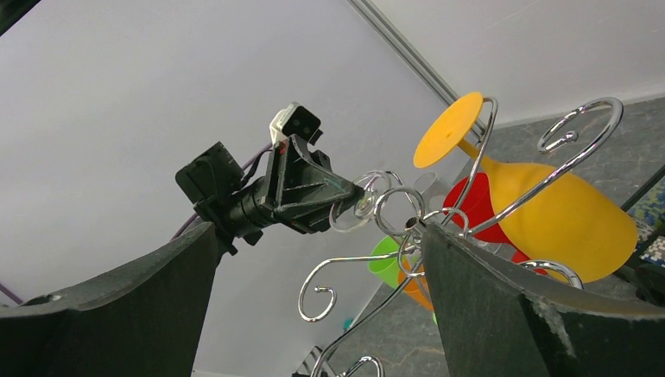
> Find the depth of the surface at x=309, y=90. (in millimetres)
About 894 millimetres from the camera.
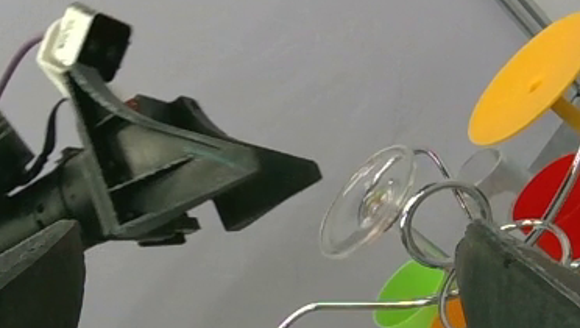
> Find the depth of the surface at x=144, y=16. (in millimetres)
About 847 millimetres from the camera.
